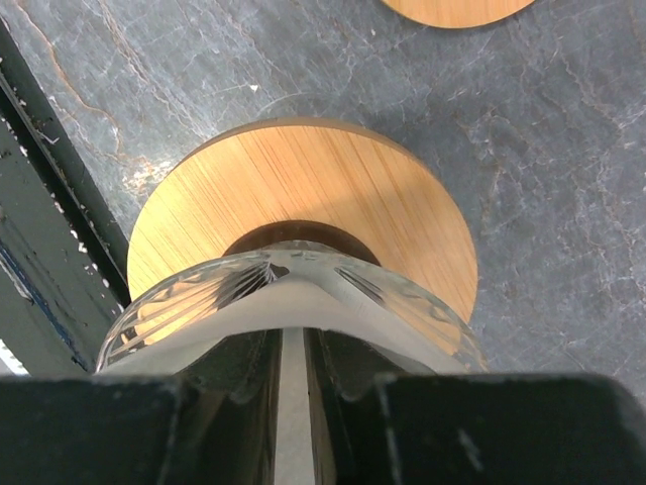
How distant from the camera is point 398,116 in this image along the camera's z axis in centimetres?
26.5

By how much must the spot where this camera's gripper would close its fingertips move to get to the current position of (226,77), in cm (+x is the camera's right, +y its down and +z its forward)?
(-4.6, -11.5, 10.3)

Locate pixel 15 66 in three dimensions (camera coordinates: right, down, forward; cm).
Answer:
(-18.6, -10.6, 25.0)

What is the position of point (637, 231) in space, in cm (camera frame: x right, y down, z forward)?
(21.2, -0.7, 30.4)

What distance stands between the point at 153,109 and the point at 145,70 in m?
0.023

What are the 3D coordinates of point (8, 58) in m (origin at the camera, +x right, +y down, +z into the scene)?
(-0.188, -0.110, 0.248)

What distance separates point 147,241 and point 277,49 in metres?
0.156

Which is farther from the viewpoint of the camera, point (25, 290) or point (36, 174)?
point (25, 290)

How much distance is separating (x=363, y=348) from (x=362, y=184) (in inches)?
2.18

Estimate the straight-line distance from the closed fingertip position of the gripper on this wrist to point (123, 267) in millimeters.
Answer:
219

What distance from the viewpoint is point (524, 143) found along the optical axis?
0.899 feet

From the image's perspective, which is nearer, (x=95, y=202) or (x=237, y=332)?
(x=237, y=332)

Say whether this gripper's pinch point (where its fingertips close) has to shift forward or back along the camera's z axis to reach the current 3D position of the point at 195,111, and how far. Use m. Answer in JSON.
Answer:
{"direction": "forward", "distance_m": 0.112}

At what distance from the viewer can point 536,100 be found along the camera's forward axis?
26.2 cm

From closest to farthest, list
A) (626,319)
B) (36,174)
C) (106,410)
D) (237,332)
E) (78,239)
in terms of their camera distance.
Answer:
(106,410) < (237,332) < (36,174) < (78,239) < (626,319)

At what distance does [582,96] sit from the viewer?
0.261 meters

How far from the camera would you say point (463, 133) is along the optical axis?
10.64 inches

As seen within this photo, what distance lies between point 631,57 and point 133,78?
0.284 m

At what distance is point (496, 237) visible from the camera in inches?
12.02

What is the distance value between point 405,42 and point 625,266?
0.729 feet

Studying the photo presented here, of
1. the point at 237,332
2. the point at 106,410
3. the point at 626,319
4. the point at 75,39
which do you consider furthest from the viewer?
the point at 626,319

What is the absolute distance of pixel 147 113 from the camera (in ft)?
0.857

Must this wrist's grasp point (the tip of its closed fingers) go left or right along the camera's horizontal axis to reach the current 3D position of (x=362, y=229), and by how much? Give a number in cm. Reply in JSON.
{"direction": "right", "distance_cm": 2.3}

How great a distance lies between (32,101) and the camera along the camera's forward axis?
261 millimetres

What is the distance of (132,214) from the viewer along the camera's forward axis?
293mm

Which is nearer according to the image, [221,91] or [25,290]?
[221,91]

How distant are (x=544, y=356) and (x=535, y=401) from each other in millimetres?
369
